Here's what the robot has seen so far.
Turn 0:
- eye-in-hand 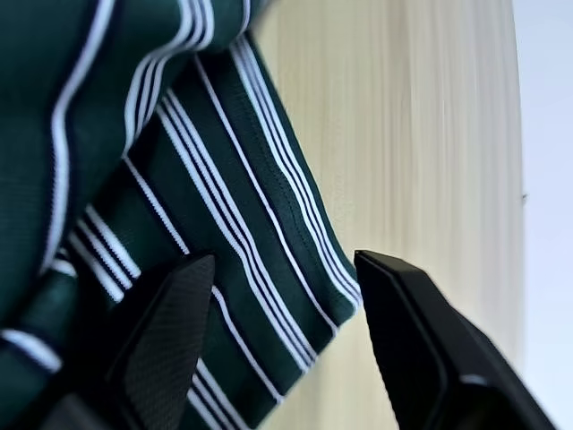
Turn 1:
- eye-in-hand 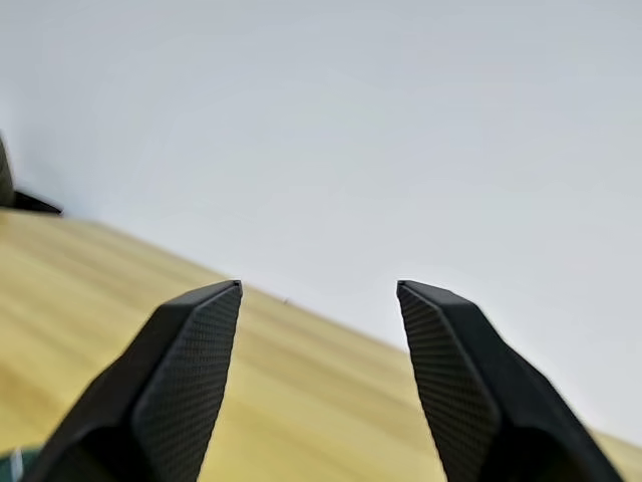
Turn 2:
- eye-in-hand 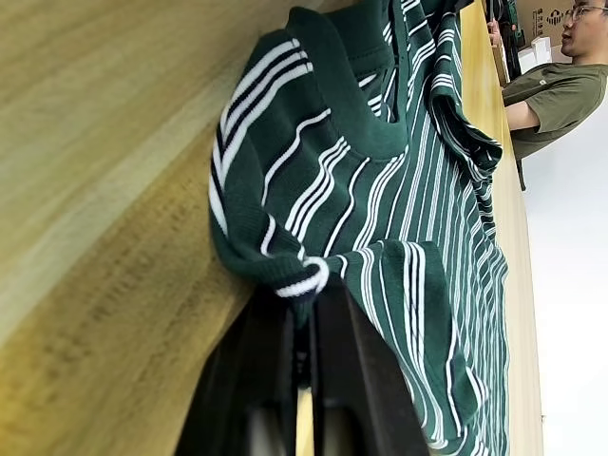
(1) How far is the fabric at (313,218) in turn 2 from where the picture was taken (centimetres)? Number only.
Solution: 10.8
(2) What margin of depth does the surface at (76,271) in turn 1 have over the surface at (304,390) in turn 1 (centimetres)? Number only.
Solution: 14.3
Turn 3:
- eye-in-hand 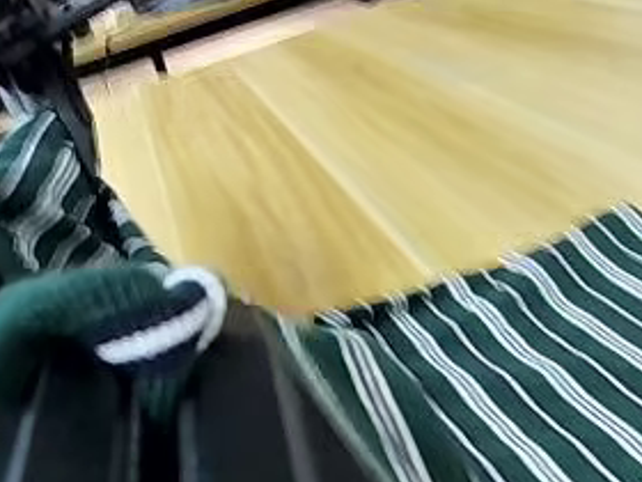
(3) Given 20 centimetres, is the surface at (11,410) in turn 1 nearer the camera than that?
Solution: No.
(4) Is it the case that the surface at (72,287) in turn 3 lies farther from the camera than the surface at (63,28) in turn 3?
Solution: No.
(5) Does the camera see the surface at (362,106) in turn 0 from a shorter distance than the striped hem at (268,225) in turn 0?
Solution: No.
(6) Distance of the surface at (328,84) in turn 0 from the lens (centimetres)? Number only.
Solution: 13.9
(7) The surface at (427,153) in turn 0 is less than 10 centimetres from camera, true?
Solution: No.
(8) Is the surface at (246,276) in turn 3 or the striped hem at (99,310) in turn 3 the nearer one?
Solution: striped hem at (99,310) in turn 3
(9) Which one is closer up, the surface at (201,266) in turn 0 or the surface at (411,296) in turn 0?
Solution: surface at (411,296) in turn 0
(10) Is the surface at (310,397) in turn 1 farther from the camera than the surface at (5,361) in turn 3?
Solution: Yes.
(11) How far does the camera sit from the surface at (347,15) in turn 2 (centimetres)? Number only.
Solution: 12.5
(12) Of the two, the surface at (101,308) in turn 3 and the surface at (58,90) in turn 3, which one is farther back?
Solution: surface at (58,90) in turn 3
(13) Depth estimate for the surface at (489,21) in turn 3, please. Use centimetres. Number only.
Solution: 84.9
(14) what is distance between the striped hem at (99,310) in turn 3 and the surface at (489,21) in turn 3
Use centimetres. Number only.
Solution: 85.0
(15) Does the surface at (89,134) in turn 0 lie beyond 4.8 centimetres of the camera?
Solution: Yes.
